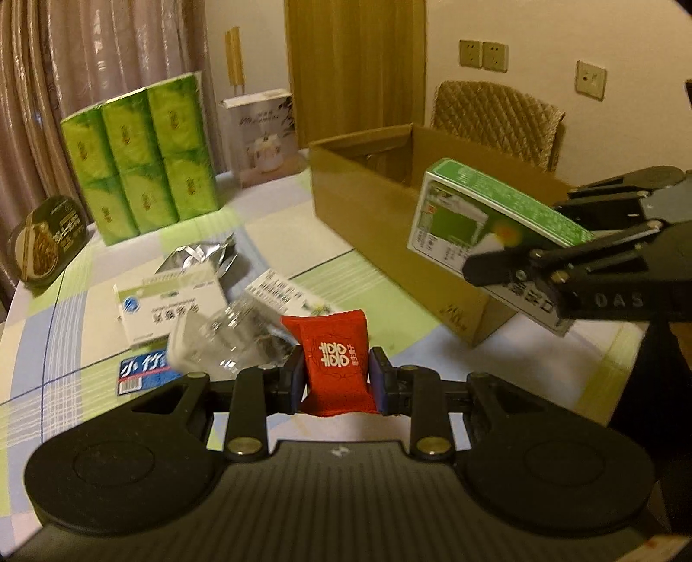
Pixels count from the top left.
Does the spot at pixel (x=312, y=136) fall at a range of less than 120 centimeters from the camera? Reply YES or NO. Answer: YES.
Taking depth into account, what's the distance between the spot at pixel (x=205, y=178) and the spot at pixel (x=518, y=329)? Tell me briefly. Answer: Straight-line distance, the spot at pixel (x=205, y=178) to the spot at pixel (x=518, y=329): 53.3 centimeters.
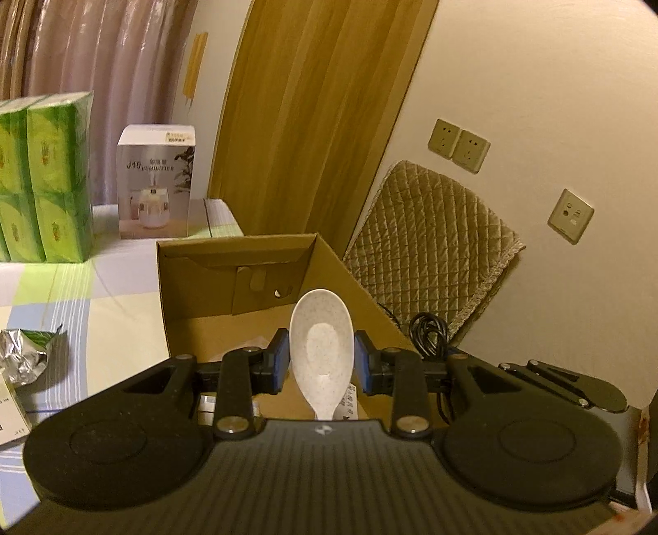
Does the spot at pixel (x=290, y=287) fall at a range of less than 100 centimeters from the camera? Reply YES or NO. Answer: YES.
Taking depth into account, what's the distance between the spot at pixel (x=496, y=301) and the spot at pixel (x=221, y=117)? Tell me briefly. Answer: Straight-line distance, the spot at pixel (x=496, y=301) to the spot at pixel (x=221, y=117): 74.1 centimeters.
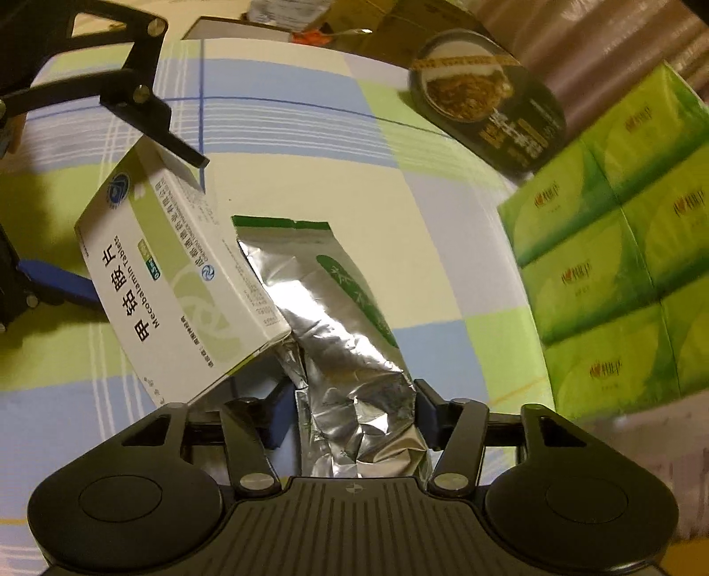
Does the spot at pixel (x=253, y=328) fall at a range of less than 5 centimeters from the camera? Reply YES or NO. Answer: NO.
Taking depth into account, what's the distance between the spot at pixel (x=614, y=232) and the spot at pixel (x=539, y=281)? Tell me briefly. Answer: Straight-line distance, the spot at pixel (x=614, y=232) to the spot at pixel (x=539, y=281): 9.0 centimeters.
